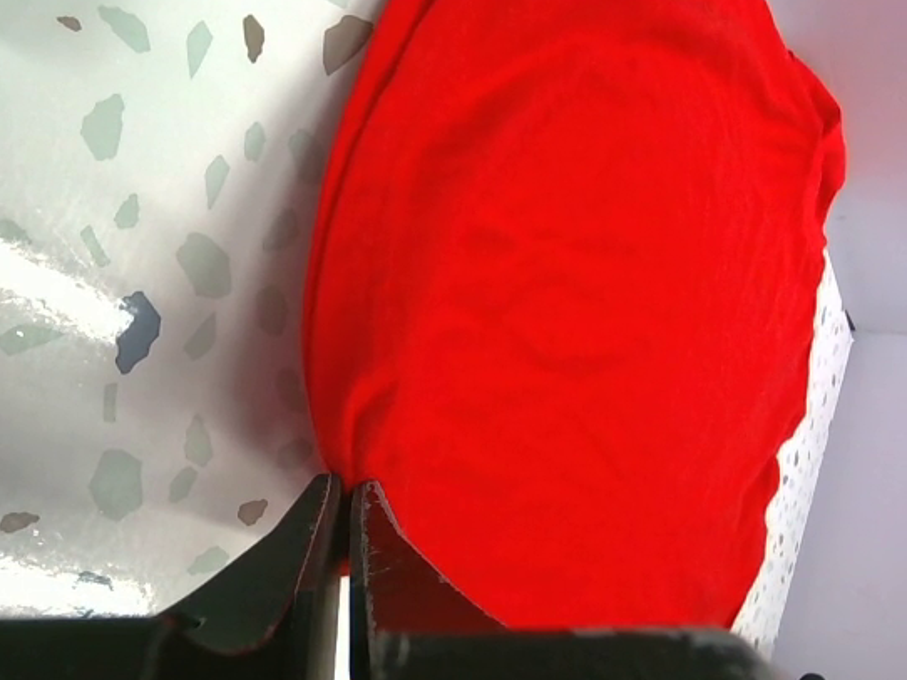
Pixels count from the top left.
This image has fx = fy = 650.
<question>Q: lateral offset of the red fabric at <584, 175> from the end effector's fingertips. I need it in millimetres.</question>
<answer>Roughly 104 millimetres right for the red fabric at <584, 175>.</answer>
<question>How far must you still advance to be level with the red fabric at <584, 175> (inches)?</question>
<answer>About 7.6 inches.</answer>
